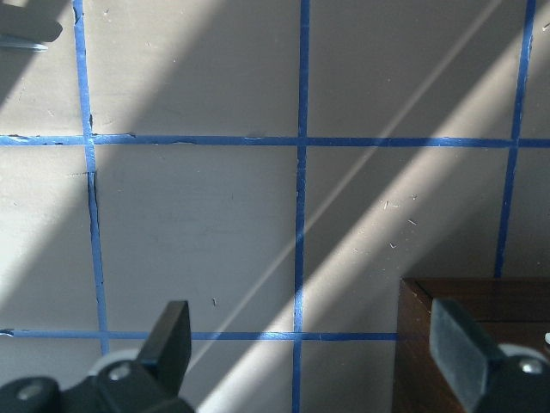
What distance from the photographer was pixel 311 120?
445mm

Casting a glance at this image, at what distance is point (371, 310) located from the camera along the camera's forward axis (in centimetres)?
48.8

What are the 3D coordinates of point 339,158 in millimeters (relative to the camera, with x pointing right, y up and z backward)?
(64, 53, -453)

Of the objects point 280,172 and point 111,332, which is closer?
point 280,172

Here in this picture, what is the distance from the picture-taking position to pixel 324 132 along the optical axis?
1.469 feet

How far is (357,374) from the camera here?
50.5 centimetres

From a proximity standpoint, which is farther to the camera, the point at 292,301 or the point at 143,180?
the point at 292,301

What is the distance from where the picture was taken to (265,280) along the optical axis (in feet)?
1.576

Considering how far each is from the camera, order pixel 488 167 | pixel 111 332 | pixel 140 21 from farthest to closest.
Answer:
pixel 111 332
pixel 488 167
pixel 140 21

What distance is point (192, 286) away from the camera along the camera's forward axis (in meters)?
0.481

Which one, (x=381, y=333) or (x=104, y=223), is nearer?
(x=104, y=223)

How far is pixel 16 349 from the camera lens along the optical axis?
0.494 m

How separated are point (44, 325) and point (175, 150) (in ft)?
0.894

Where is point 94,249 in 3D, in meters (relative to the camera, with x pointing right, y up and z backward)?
(-0.220, -0.051, -0.471)

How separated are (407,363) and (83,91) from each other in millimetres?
472

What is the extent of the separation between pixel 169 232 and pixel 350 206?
21.1 centimetres

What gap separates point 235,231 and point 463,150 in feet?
0.905

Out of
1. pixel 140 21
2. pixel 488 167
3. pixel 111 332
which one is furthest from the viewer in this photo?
pixel 111 332

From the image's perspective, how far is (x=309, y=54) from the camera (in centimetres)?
43.2

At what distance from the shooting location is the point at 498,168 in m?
0.457

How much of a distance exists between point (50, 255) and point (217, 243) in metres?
0.198

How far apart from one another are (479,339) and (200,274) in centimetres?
40.0

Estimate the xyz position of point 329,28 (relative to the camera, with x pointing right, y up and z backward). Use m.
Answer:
(0.050, 0.188, -0.428)
